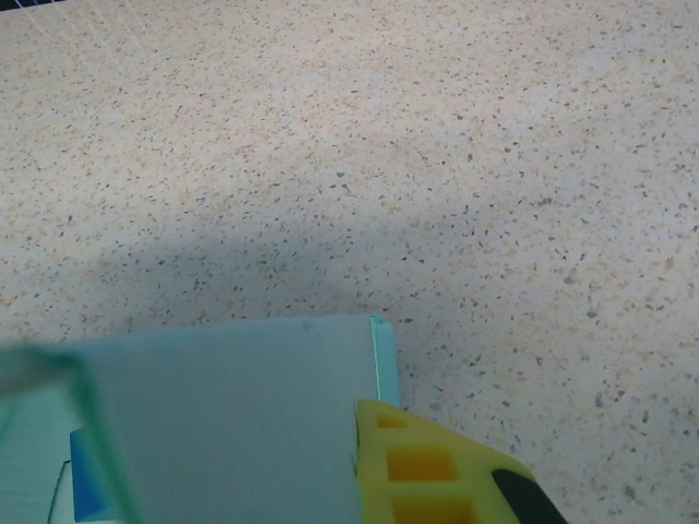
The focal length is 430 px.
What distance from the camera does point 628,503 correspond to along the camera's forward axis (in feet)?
0.485

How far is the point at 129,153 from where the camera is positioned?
28.3 centimetres

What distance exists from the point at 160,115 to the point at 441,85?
0.635 ft

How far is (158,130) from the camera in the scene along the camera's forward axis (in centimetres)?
29.0

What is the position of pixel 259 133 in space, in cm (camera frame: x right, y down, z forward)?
(-5.8, -8.4, 27.1)

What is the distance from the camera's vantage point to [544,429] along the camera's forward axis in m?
0.163

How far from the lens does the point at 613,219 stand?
0.662 feet

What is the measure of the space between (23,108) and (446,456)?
0.407 meters

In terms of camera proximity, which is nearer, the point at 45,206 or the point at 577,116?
the point at 577,116

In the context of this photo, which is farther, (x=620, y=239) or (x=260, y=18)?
(x=260, y=18)

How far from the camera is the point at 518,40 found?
10.79 inches

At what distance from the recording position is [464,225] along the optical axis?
0.214 m

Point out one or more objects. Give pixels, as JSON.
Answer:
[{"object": "paper box", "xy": [228, 414]}]

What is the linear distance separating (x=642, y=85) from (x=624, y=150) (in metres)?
0.051

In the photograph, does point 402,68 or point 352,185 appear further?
point 402,68

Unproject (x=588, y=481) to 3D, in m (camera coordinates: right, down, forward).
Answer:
(0.085, 0.078, 0.153)

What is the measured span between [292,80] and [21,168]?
7.82 inches

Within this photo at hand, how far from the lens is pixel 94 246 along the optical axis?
0.814ft
